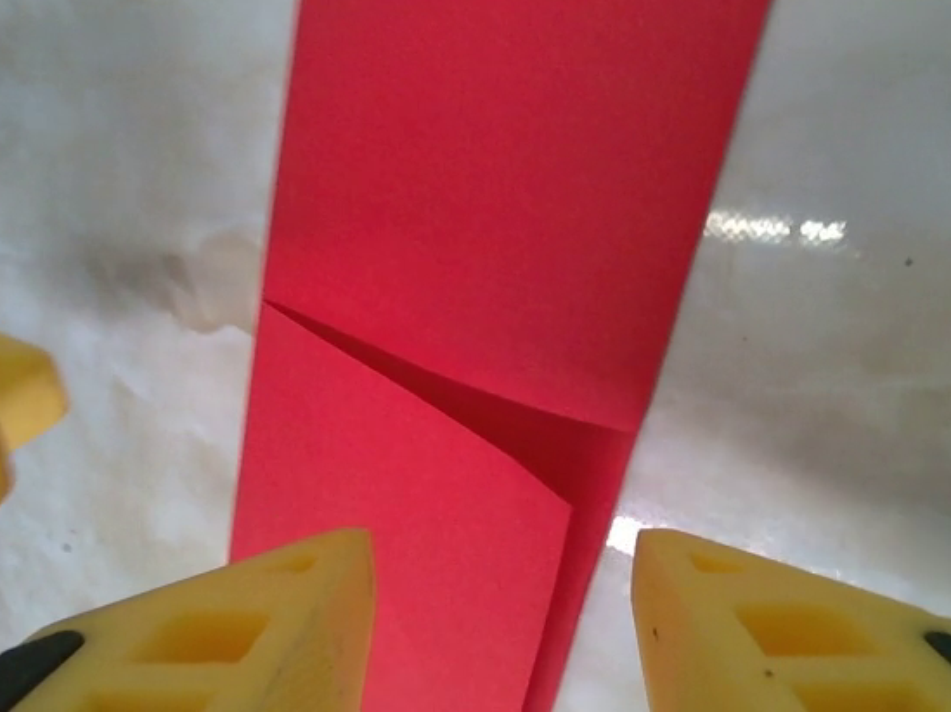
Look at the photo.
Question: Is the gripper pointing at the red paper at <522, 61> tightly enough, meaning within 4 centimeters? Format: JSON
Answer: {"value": false}

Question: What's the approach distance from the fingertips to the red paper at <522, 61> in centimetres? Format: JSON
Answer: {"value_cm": 5.7}

